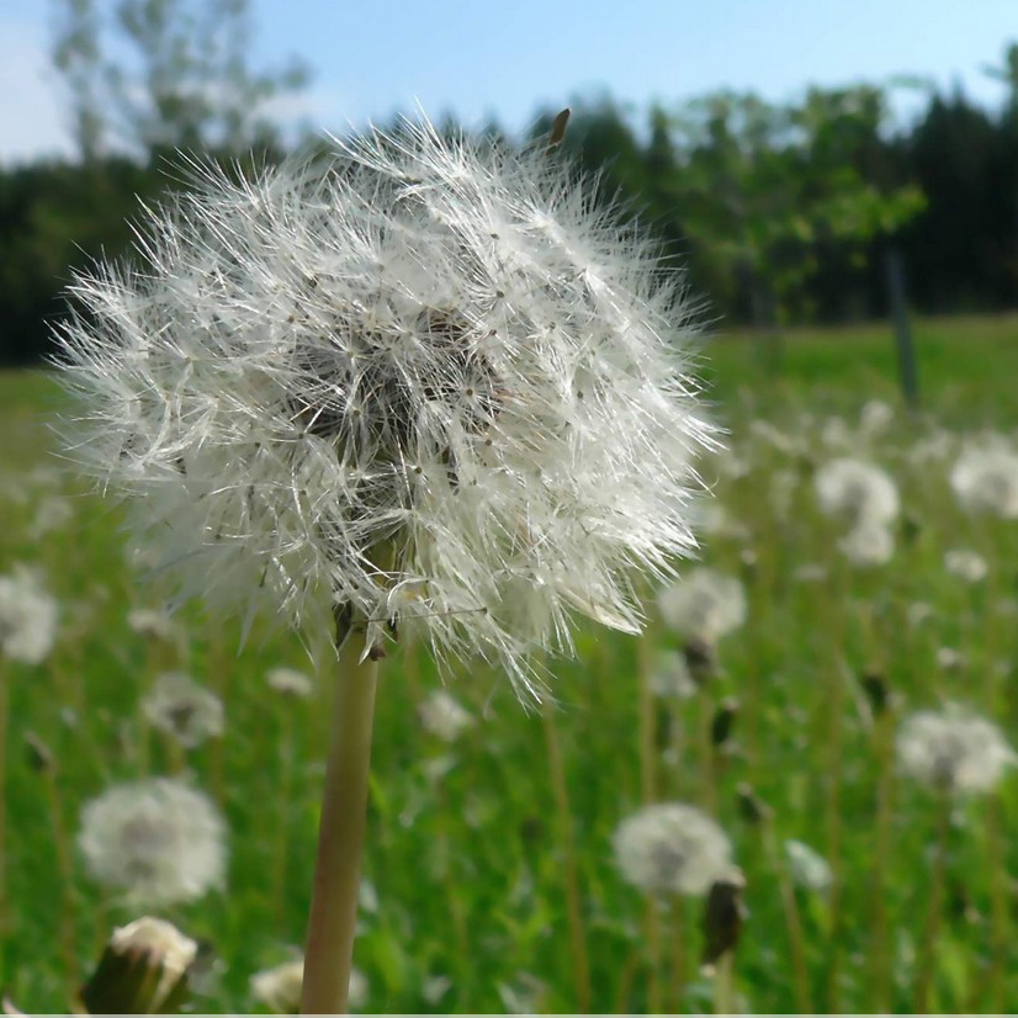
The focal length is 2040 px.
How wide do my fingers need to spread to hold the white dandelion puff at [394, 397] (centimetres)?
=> approximately 5 cm
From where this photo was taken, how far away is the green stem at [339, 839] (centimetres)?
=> approximately 13 cm
